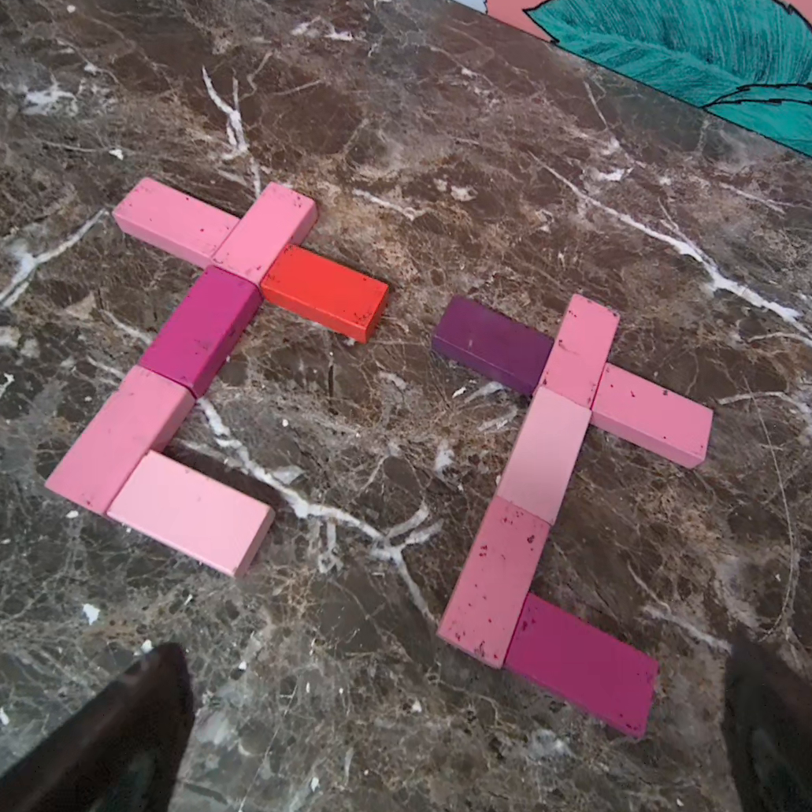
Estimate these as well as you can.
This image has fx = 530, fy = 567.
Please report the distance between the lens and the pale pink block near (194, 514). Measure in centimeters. Its depth is about 22.7 cm.
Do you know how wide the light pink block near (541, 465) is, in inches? Something like 1.2 in.
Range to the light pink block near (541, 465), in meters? Estimated at 0.256 m.
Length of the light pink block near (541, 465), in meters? Roughly 0.057 m.
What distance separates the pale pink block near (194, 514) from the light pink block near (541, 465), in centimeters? About 15.6 cm, straight-line.
